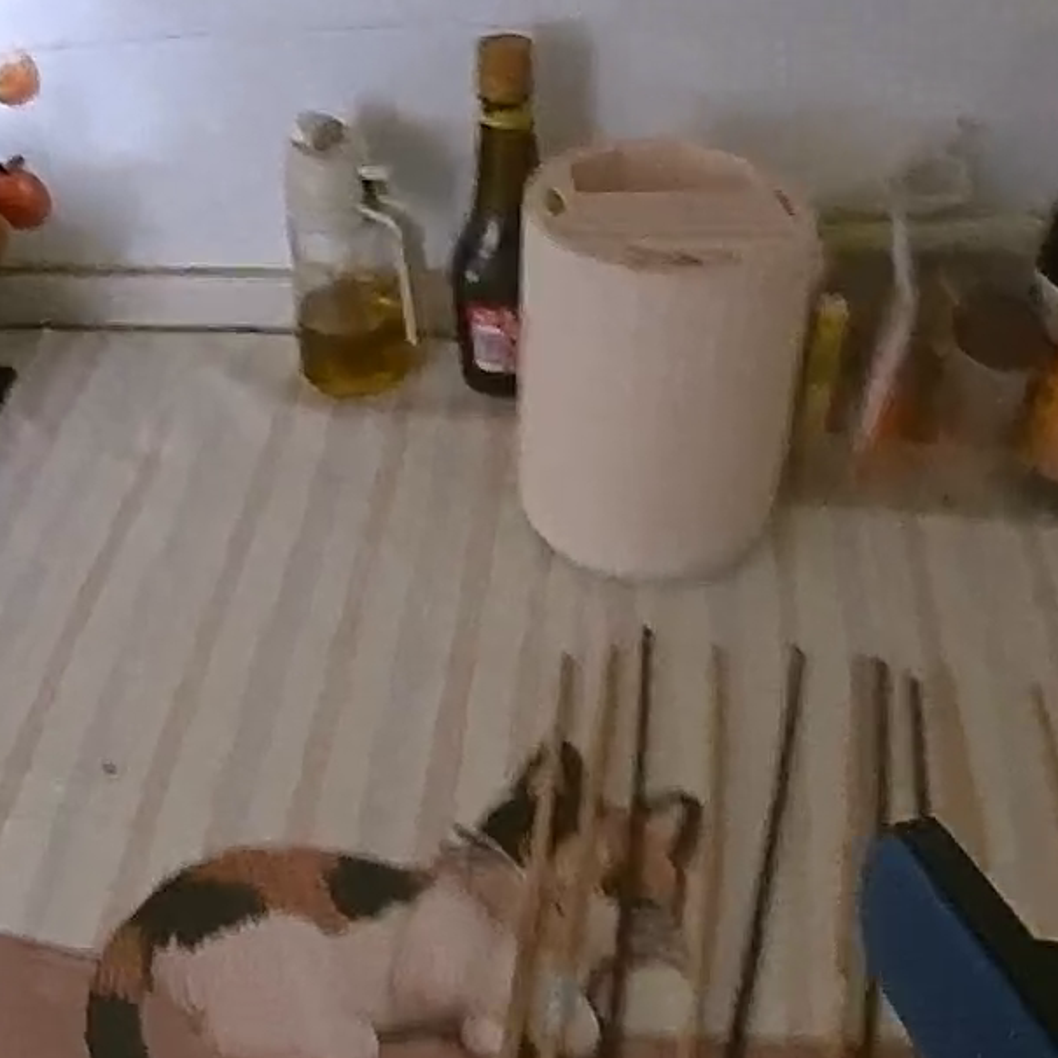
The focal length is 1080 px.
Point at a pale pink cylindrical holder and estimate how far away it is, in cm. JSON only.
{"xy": [670, 275], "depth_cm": 46.4}
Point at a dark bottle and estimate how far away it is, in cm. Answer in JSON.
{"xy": [487, 259], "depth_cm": 64.0}
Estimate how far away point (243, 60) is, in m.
0.64
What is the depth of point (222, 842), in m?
0.51
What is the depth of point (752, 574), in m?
0.60
